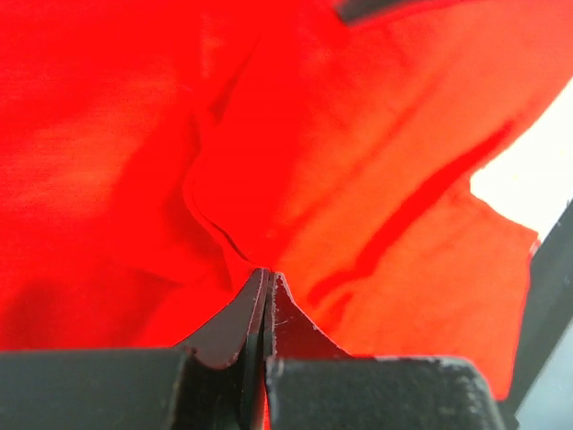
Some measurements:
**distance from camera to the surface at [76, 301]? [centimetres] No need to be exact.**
Somewhere near 17 centimetres.

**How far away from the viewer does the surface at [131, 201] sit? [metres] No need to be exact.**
Around 0.17 metres.

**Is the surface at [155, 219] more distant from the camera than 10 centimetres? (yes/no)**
Yes.

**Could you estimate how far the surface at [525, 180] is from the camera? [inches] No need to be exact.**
The depth is 13 inches.

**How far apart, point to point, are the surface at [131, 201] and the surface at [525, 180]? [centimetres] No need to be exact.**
Around 33 centimetres.

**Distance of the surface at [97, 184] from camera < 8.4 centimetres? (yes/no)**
No.

